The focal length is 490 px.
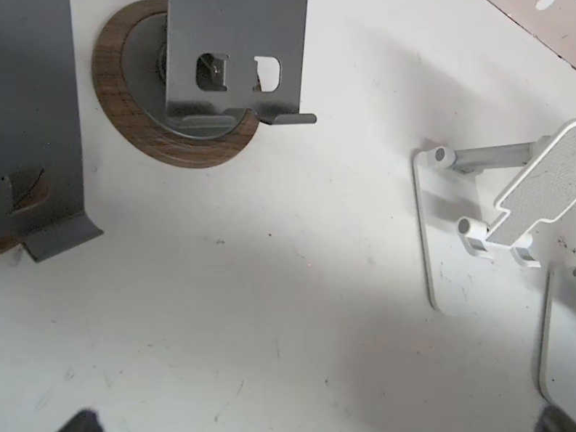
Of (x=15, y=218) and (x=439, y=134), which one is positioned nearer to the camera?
(x=15, y=218)

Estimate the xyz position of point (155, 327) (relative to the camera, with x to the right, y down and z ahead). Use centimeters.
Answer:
(-5.8, 4.5, 22.9)

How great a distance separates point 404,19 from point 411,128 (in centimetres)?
10.4

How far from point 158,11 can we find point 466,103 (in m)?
0.280

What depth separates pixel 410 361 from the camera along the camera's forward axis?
11.98 inches

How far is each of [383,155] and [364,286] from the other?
92 mm

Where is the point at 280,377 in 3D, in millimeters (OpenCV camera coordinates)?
(-3, 73, 255)

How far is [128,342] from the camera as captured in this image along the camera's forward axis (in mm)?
222

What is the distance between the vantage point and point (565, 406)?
1.197ft

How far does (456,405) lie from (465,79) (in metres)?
0.262

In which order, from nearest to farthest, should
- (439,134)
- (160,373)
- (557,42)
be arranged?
(160,373) < (439,134) < (557,42)

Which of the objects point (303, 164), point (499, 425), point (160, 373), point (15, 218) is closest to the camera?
point (15, 218)

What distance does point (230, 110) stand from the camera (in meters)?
0.220

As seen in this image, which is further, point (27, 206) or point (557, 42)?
point (557, 42)

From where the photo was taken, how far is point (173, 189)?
25.0 cm

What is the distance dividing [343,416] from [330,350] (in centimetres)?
3.1

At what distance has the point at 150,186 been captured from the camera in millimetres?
244

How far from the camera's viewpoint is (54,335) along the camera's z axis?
0.208 m

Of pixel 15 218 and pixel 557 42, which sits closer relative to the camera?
pixel 15 218

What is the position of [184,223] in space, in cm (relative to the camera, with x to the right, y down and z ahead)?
(-5.0, 0.2, 24.9)

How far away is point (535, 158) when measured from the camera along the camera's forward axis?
0.888 ft

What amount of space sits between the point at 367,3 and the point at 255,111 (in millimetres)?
211

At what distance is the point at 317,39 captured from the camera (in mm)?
337
